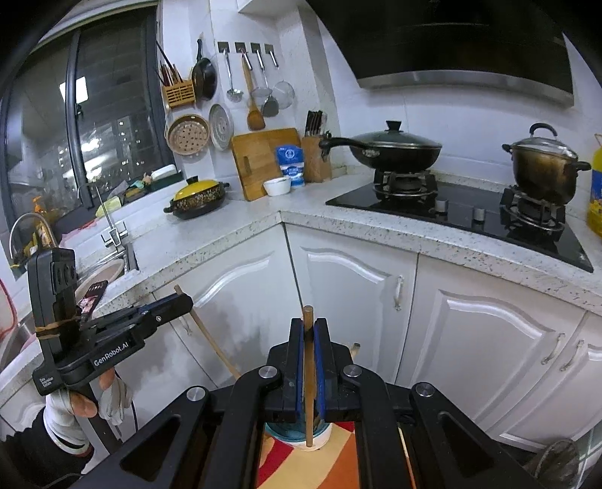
Find a tap and give the pixel.
x=112, y=233

